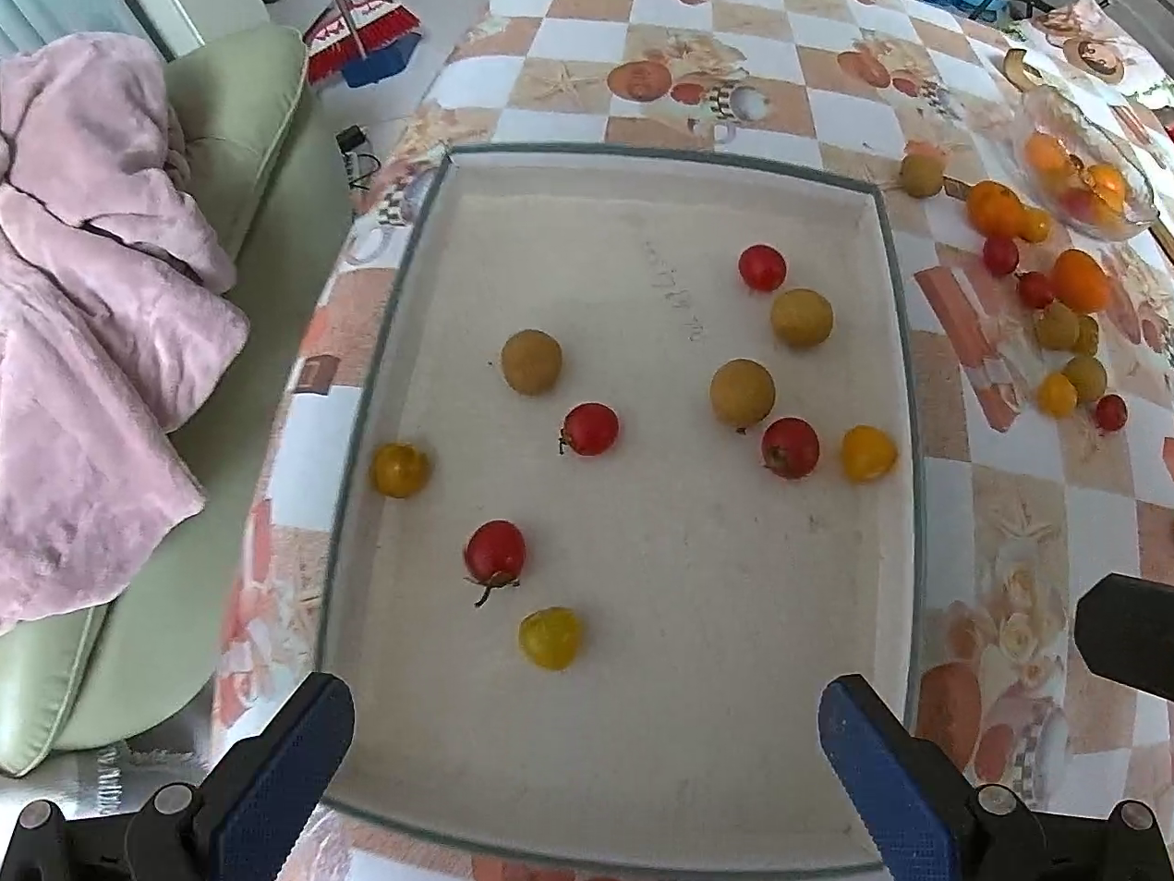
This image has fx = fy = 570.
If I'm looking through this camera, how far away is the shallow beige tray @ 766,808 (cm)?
roughly 18.9 cm
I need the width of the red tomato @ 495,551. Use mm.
roughly 23 mm
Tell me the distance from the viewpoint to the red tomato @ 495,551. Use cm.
roughly 19.9 cm
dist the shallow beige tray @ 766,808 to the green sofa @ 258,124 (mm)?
roughly 804 mm
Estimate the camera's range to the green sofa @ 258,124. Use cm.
roughly 48.6 cm
